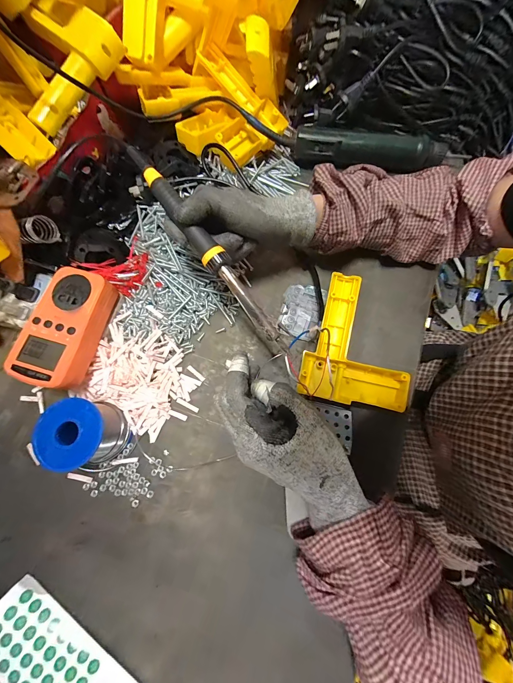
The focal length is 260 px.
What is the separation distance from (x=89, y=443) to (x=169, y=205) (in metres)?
0.237

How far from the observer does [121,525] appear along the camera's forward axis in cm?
28.2

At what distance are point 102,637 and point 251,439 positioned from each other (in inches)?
10.33

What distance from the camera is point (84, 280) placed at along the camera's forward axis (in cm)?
29.0

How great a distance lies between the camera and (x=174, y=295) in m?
0.344

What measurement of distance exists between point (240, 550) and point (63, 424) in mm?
219

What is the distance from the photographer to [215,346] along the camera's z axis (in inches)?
13.23

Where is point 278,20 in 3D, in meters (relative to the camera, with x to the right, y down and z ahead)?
(0.029, -0.417, 0.343)

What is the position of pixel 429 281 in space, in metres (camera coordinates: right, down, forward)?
(0.228, -0.079, 0.348)

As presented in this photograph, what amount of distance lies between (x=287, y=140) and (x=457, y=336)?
16.23 inches

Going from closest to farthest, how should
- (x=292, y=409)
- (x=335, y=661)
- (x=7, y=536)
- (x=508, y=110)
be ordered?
(x=292, y=409), (x=335, y=661), (x=7, y=536), (x=508, y=110)

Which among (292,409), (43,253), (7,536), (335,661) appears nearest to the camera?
(292,409)

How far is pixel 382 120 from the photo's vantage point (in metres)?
0.411

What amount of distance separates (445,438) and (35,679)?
1.453 feet

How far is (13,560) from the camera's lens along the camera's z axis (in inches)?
10.80

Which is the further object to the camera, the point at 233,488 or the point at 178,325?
the point at 178,325

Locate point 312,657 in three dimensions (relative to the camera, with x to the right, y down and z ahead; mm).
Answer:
(51, 292, 244)

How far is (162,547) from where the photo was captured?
276mm

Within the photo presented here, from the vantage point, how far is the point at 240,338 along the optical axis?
0.337 metres

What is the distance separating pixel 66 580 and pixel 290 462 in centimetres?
27.3

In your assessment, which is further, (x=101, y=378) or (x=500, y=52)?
(x=500, y=52)

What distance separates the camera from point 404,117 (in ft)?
1.304

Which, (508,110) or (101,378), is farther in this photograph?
(508,110)
